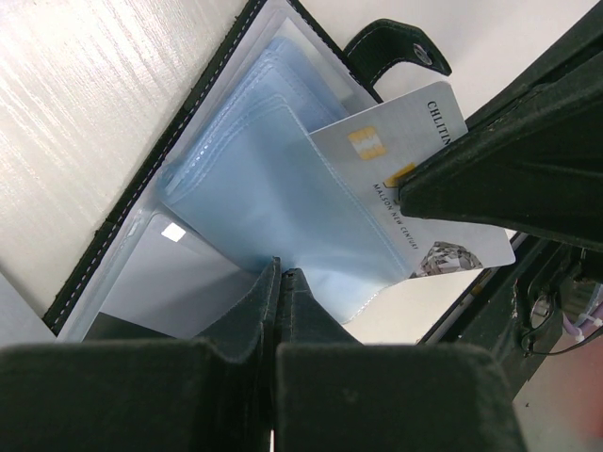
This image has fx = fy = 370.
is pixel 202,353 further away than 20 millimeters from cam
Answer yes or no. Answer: yes
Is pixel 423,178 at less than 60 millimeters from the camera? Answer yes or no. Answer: no
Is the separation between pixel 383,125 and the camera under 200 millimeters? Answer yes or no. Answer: yes
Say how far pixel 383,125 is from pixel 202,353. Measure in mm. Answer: roughly 93 millimeters
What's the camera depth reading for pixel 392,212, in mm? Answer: roughly 136 millimeters
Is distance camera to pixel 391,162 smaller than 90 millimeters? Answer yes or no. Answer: no
